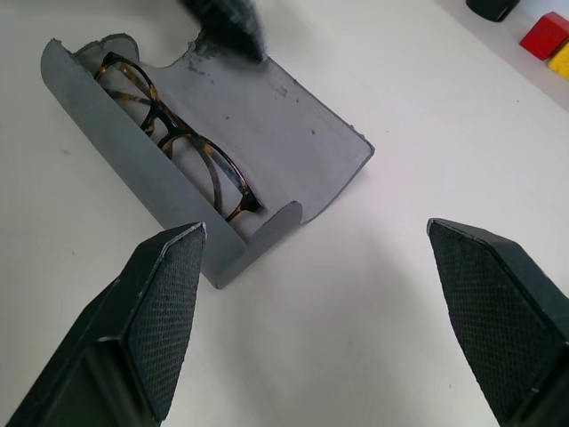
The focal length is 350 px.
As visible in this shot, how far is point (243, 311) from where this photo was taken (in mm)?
164

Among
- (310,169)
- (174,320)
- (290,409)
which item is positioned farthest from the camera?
(310,169)

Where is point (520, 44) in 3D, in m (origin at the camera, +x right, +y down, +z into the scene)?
(0.316, -0.222, 0.455)

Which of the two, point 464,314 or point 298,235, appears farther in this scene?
point 298,235

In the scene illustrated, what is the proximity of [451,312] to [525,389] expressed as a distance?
0.027 meters

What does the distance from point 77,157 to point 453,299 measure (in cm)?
19.3

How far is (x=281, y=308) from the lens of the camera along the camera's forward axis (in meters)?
0.169

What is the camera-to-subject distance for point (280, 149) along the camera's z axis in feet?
0.741

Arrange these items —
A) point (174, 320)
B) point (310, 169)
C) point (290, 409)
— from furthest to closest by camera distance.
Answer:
1. point (310, 169)
2. point (290, 409)
3. point (174, 320)

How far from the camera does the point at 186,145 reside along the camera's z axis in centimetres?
19.2

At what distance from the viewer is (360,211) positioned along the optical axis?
8.48 inches

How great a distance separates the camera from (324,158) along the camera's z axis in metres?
0.230

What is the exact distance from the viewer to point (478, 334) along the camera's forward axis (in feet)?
0.248

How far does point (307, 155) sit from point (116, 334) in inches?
7.33

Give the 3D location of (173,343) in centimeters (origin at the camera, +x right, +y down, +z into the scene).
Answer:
(-2.3, 2.8, 7.5)

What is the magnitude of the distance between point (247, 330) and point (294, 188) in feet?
0.297

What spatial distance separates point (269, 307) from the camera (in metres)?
0.168

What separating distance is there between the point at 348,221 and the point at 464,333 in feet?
0.426

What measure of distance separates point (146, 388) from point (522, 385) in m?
0.068

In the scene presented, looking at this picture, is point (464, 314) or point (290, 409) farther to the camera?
point (290, 409)

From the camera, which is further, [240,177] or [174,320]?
[240,177]

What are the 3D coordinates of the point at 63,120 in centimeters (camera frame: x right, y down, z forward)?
(-12.6, -5.4, 20.2)

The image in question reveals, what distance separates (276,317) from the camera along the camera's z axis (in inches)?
6.55
